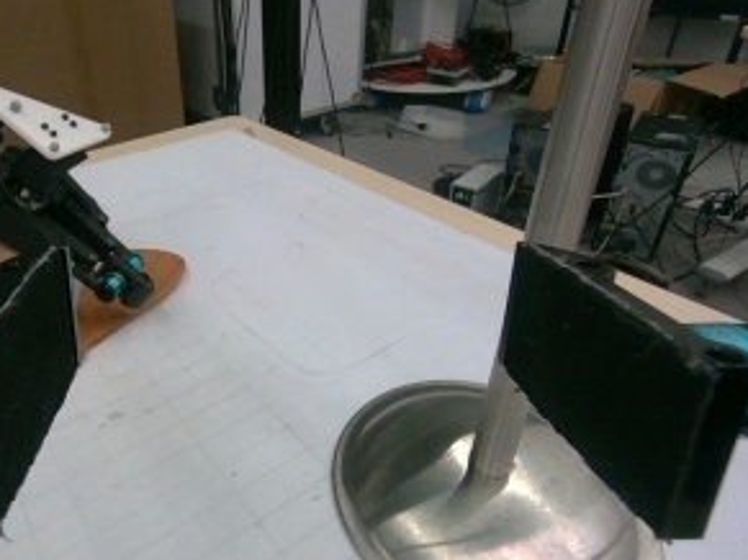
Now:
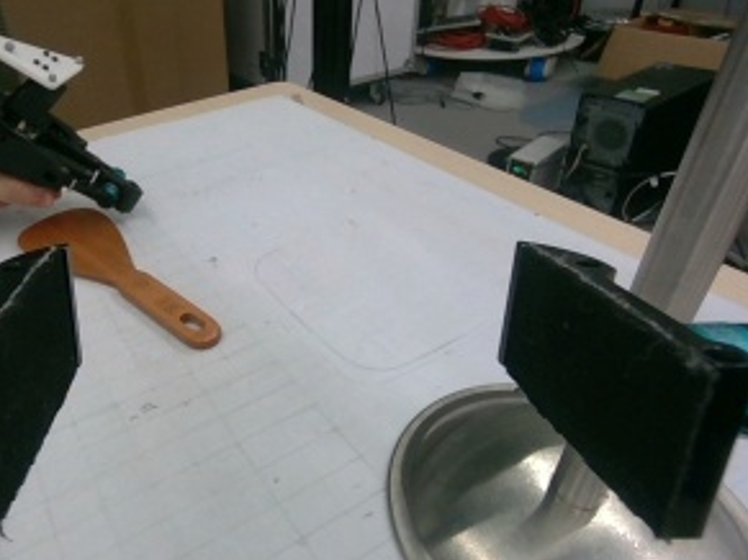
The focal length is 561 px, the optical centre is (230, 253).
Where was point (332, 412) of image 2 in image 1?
[283, 412]
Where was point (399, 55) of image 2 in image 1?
[347, 89]
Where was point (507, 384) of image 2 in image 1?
[440, 380]
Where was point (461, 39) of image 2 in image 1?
[404, 74]
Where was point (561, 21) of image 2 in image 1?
[495, 58]
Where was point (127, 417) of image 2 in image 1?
[95, 426]
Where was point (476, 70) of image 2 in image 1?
[419, 103]
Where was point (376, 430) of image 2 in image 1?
[322, 425]
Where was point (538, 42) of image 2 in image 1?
[475, 76]
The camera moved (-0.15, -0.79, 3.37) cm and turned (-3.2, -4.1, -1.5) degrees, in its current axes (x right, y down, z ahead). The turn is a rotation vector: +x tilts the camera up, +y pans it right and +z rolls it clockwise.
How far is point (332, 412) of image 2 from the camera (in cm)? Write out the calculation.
In image 1: (283, 412)
Lens distortion: small
Without the rotation = (283, 412) rotated by (3.2, 4.1, 1.5) degrees = (319, 382)
Shift in y = 382 - 412 = -30 px
Pixels from centre = 382 - 253 = 129 px
Depth = (focal length · move down - pixels from centre · move ahead) / shift = (561 · (-0.79) - 129 · 3.37) / (-30) = (-443.19 - 434.73) / (-30) = -877.92 / (-30) = 29.3 cm
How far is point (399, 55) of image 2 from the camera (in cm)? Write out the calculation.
In image 1: (347, 89)
Lens distortion: small
Without the rotation = (347, 89) rotated by (3.2, 4.1, 1.5) degrees = (397, 55)
Shift in x = 397 - 399 = -2 px, too small to triangulate
Depth by eye ≈ 260.8 cm
